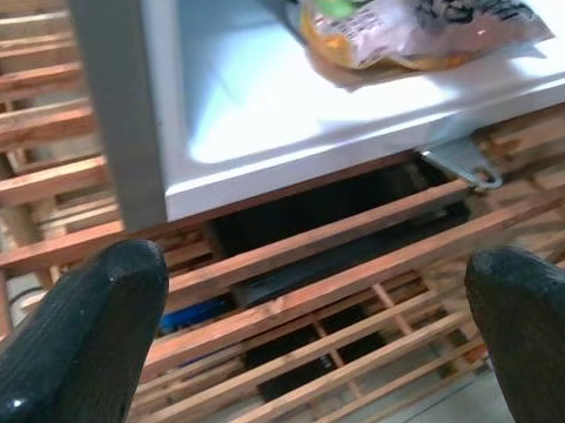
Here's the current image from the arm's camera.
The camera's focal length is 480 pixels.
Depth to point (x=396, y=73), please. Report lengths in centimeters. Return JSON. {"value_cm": 27.5}
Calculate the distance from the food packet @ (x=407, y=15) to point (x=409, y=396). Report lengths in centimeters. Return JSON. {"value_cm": 73.4}
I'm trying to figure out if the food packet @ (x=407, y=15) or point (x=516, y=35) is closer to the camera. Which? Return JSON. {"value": "food packet @ (x=407, y=15)"}
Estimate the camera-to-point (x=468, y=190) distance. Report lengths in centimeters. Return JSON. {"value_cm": 28.5}
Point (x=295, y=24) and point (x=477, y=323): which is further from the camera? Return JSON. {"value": "point (x=295, y=24)"}
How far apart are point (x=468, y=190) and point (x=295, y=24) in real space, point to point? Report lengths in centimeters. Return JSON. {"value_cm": 14.4}
